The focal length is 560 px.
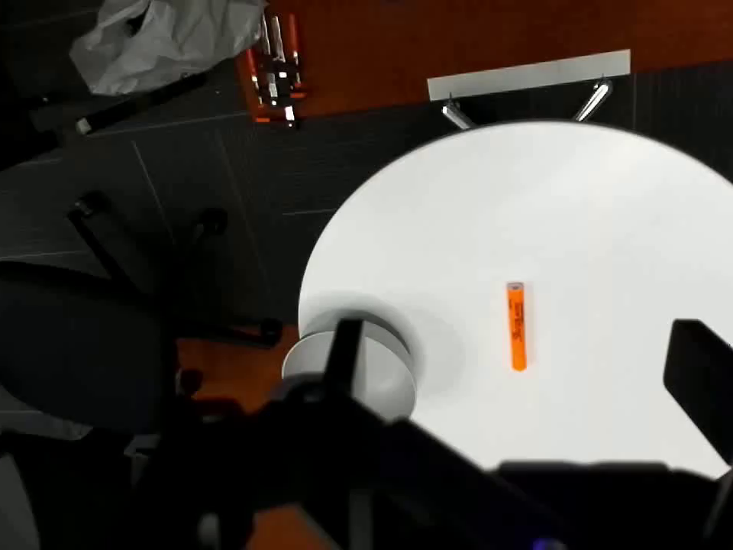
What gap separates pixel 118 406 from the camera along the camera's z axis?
4.356ft

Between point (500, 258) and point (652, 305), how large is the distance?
0.180 m

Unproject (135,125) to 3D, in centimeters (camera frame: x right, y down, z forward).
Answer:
(-58.9, -38.3, 149.3)

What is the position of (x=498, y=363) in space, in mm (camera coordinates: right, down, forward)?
(169, 113, 702)

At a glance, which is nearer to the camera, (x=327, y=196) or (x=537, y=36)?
(x=537, y=36)

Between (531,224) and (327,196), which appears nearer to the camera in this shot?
(531,224)

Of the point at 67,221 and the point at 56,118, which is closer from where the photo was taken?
the point at 56,118

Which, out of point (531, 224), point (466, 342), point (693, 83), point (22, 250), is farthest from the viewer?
point (22, 250)

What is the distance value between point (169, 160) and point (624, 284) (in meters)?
1.251

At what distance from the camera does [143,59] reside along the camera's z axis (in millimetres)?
1151

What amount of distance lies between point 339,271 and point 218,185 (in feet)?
3.077

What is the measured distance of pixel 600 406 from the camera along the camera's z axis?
697 mm

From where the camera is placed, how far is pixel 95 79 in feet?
4.024

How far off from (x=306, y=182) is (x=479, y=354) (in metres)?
0.869

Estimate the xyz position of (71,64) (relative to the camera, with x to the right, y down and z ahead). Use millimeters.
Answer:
(-719, -516, 1440)

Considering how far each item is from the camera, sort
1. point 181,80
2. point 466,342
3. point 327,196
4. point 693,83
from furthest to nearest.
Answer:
point 327,196 > point 181,80 > point 693,83 > point 466,342

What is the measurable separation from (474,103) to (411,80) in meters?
0.153

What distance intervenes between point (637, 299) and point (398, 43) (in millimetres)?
854

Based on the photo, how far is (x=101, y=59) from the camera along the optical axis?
1.173 m

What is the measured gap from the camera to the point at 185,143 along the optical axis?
1480 mm

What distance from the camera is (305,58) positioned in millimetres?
1293

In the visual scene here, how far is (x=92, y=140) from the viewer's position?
154.9cm

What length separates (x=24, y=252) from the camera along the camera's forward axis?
1807 mm
